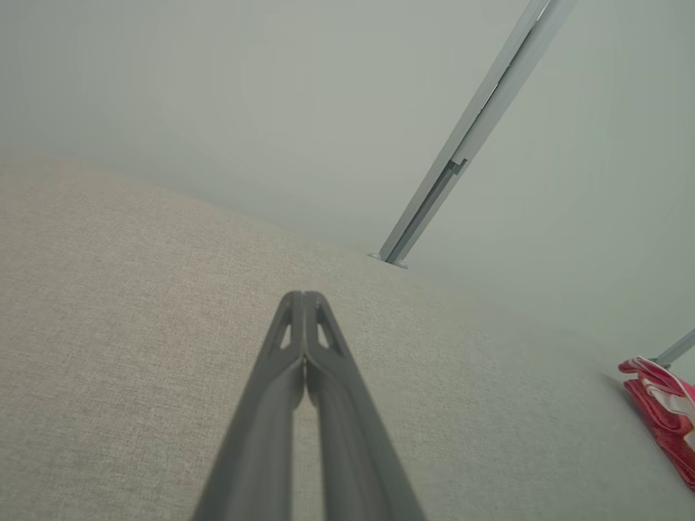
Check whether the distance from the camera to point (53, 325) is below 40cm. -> Yes
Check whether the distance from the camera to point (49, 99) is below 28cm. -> No
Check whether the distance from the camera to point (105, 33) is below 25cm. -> No
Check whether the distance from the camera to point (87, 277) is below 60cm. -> Yes
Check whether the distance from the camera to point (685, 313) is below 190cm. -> Yes
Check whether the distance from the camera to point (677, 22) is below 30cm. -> No
